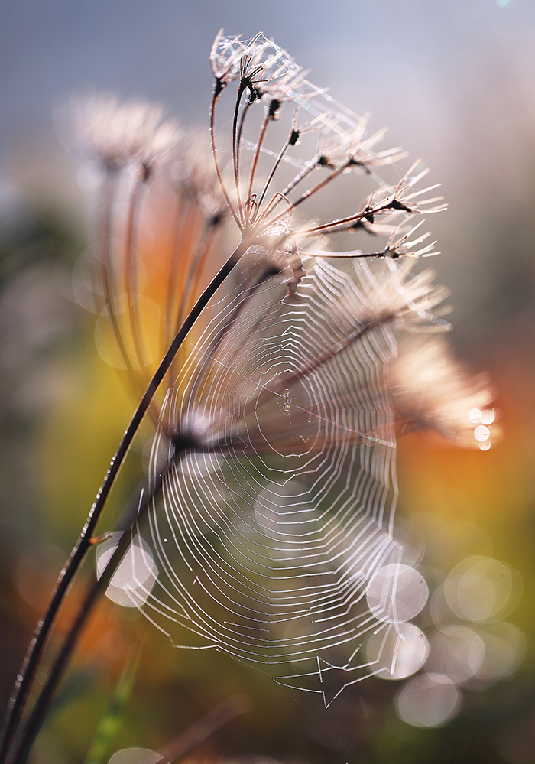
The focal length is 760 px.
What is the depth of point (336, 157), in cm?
22.0
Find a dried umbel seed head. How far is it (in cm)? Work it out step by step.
Pixel: (314, 164)
Edges: (211, 61), (426, 254)
Span in pixels = √((426 − 211)² + (254 − 61)²) = 289 px
Physical span ≈ 8.5 cm
Distance from the camera = focal length × physical span ÷ span in pixels = 760 × 8.5 ÷ 289 = 22.4 cm
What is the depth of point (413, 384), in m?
0.314
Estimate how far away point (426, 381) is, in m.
0.309
